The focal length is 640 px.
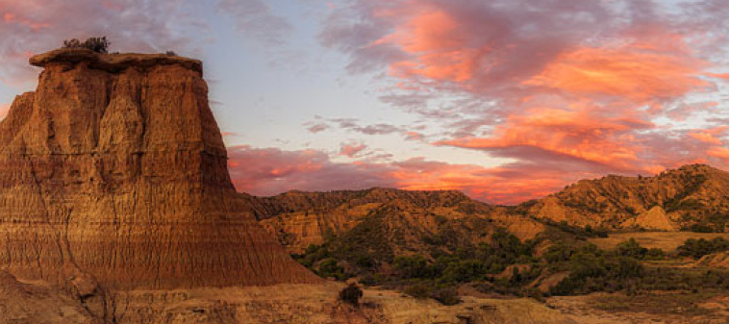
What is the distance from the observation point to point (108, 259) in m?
30.1

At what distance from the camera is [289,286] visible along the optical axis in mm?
32946

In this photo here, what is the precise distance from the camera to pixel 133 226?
1222 inches

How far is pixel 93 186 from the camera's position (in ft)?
105

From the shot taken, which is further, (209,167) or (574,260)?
(574,260)

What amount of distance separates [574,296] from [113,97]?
49.9 metres

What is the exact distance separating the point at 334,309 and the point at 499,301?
1067 centimetres

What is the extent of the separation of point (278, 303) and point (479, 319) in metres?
10.7

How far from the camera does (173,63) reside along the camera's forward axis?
113ft

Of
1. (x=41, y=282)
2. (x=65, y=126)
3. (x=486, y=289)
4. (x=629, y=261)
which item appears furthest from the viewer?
(x=629, y=261)

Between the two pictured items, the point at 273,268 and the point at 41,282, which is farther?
the point at 273,268

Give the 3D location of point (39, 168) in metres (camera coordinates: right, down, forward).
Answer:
(-16.40, 0.36, 32.31)

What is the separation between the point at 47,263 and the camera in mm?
29528

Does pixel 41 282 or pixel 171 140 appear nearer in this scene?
pixel 41 282

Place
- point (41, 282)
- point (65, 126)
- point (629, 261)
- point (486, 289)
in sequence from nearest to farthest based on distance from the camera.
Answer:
1. point (41, 282)
2. point (65, 126)
3. point (486, 289)
4. point (629, 261)

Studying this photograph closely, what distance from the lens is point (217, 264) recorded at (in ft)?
104

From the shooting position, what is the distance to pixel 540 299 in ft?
207

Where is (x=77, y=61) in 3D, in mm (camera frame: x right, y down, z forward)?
(-15189, -5315, 33914)

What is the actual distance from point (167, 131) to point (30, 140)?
698cm

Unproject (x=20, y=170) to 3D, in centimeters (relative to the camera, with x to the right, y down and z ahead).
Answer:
(-1727, 46, 3212)

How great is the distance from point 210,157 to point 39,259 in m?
9.38

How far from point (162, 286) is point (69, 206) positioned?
21.2ft

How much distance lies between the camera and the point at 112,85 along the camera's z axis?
113ft
